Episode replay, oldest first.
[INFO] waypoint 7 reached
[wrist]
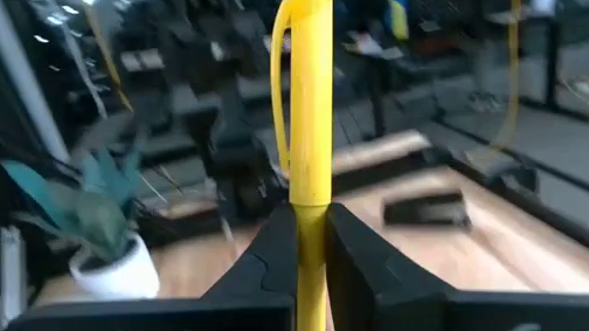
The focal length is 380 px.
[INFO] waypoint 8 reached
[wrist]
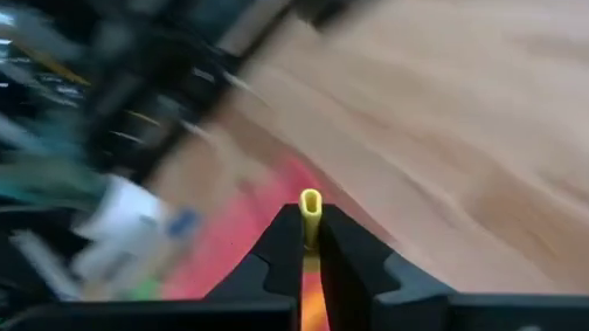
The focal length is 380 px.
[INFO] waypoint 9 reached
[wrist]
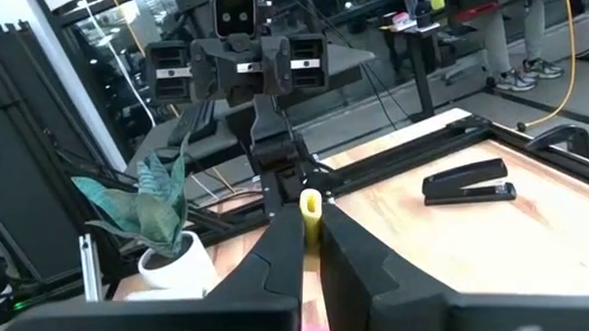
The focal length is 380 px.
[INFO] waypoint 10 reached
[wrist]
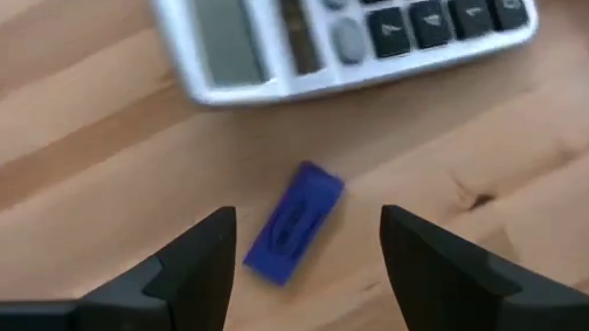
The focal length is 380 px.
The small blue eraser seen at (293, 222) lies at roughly 16cm from the camera.
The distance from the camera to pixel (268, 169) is 16cm.
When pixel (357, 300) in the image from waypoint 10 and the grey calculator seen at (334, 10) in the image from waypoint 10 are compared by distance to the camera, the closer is the grey calculator seen at (334, 10) in the image from waypoint 10.
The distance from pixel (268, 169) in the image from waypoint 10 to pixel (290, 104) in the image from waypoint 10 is 3cm.
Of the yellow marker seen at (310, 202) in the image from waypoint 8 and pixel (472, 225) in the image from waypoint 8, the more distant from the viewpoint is pixel (472, 225) in the image from waypoint 8.
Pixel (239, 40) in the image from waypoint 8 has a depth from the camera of 71cm.
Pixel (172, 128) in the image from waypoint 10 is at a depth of 16cm.
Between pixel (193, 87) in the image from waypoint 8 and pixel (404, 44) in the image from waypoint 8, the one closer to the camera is pixel (404, 44) in the image from waypoint 8.
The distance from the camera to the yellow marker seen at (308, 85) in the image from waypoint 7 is 10cm.
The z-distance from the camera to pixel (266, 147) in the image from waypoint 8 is 46cm.
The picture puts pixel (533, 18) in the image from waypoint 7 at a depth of 229cm.
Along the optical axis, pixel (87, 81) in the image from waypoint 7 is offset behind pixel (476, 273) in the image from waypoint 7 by 269cm.
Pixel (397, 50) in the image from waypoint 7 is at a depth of 225cm.
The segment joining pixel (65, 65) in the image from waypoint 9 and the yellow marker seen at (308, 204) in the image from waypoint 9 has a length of 358cm.
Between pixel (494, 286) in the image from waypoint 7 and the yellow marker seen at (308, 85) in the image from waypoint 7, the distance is 43cm.
